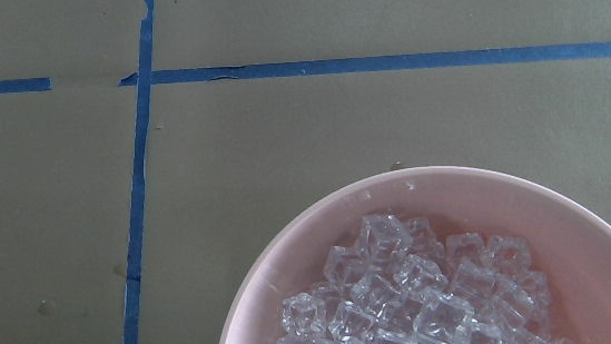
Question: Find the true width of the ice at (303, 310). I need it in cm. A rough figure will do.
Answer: 2

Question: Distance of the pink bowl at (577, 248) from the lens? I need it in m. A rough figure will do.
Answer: 0.24

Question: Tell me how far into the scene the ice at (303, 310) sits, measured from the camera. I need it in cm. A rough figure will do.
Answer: 28

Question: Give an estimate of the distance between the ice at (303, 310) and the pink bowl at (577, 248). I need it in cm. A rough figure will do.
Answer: 14

